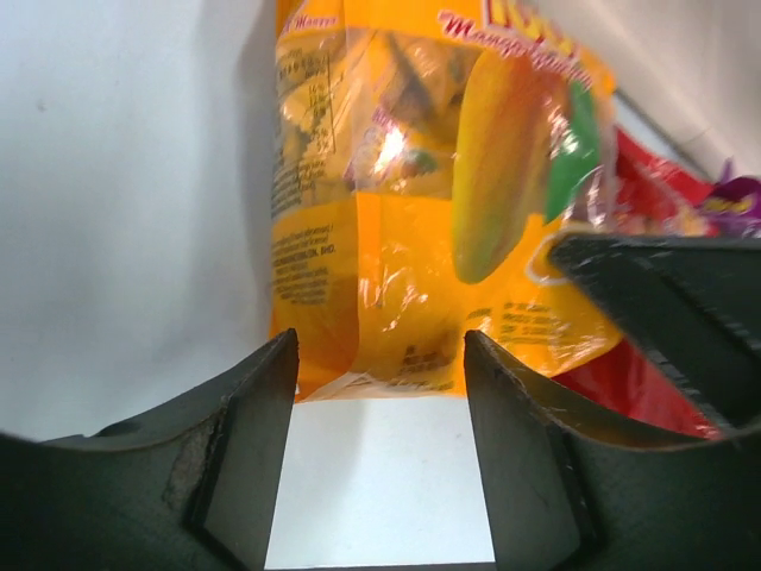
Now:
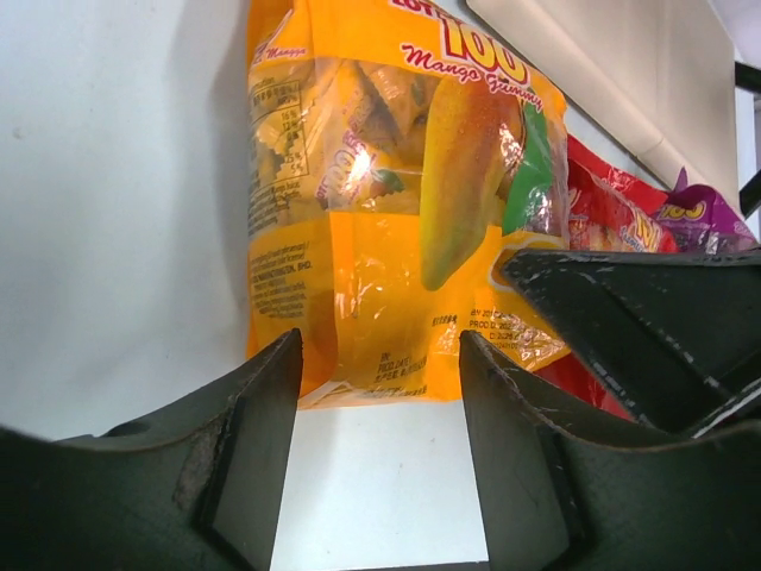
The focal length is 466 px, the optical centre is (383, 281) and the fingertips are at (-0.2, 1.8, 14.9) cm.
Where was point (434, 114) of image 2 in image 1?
[472, 91]
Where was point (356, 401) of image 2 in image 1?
[380, 394]
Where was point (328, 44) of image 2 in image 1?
[360, 12]
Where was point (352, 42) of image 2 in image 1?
[385, 10]
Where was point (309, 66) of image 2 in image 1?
[340, 37]
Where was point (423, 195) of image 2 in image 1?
[457, 178]
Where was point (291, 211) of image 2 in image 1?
[316, 191]
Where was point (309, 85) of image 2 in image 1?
[339, 57]
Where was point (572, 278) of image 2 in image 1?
[625, 264]
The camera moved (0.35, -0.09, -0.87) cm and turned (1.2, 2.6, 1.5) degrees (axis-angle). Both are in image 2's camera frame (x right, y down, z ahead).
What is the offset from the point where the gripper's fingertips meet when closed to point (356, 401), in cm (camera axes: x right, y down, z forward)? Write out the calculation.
Match in image 1: (380, 394)
Lens distortion: small
With the camera's turn undone = (380, 394) rotated by (-1.2, -2.6, -1.5) degrees = (362, 405)
Parallax in x = 362 − 356 = 6 px, too small to triangulate
Estimated depth ≈ 14.7 cm
Right of the camera = (x − centre x) × depth ÷ focal length = (356 − 383) × 14.7 ÷ 466 = -0.9 cm
Down from the camera = (y − centre y) × depth ÷ focal length = (401 − 281) × 14.7 ÷ 466 = 3.8 cm
From the fingertips = (right, down, depth) − fingertips = (-0.9, 3.8, 14.7) − (-0.2, 1.8, 14.9) = (-0.7, 2.0, -0.2) cm
Between the fingers? maybe
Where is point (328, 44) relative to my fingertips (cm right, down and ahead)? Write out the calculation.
Match in image 1: (360, 12)
Lens distortion: small
With the camera's turn undone = (360, 12) rotated by (-1.2, -2.6, -1.5) degrees = (332, 25)
Parallax in y = 25 − 44 = -19 px
Pixels from centre = 25 − 281 = -256 px
Depth = (focal length × move down − pixels from centre × move ahead) ÷ parallax = (466 × (-0.09) − (-256) × (-0.87)) ÷ (-19) = (-41.94 − 222.72) ÷ (-19) = -264.66 ÷ (-19) = 13.9 cm
Right of the camera = (x − centre x) × depth ÷ focal length = (328 − 383) × 13.9 ÷ 466 = -1.6 cm
Down from the camera = (y − centre y) × depth ÷ focal length = (44 − 281) × 13.9 ÷ 466 = -7.1 cm
From the fingertips = (right, down, depth) − fingertips = (-1.6, -7.1, 13.9) − (-0.2, 1.8, 14.9) = (-1.4, -8.9, -1.0) cm
Between the fingers? no
